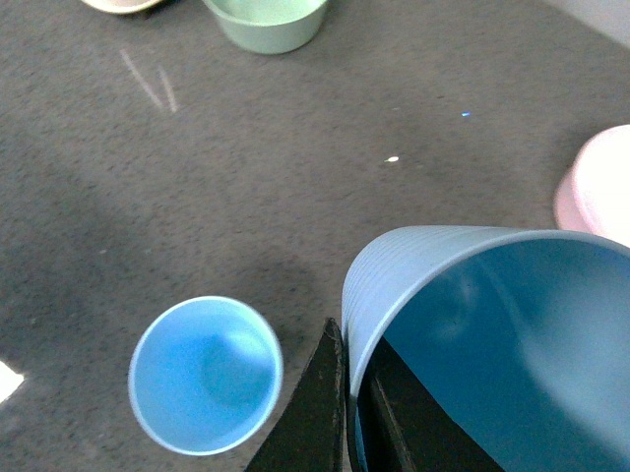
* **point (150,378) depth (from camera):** 20.9 cm.
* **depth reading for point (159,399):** 21.1 cm.
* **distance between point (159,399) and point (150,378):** 1.3 cm.
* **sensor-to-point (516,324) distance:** 14.3 cm.
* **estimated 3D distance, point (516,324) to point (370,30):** 34.3 cm.
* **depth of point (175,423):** 20.6 cm.
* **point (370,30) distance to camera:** 38.8 cm.
